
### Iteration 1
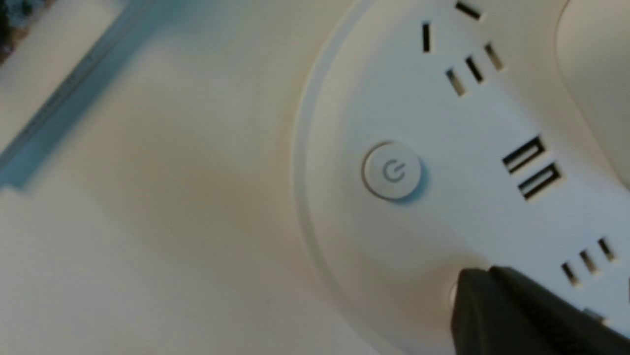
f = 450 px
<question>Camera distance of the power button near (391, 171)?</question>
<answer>116 millimetres.</answer>
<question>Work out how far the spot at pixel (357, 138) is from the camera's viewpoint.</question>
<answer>117 millimetres.</answer>
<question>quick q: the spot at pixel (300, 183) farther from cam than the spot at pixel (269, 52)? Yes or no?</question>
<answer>No.</answer>
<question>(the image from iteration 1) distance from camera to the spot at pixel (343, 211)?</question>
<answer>118 millimetres.</answer>

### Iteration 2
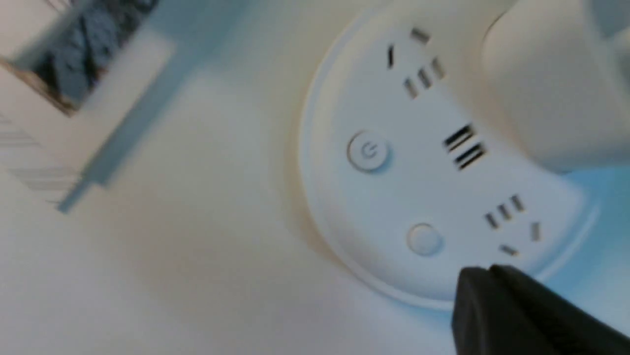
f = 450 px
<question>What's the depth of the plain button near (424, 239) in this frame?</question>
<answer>178 millimetres.</answer>
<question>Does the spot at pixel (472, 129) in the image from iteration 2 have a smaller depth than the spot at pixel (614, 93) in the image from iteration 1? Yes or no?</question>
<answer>No.</answer>
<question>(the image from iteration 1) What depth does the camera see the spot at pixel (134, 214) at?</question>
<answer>142 millimetres.</answer>
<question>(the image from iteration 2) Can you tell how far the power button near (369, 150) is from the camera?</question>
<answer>171 millimetres.</answer>
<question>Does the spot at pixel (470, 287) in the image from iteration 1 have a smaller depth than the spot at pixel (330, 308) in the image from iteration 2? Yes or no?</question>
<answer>Yes.</answer>
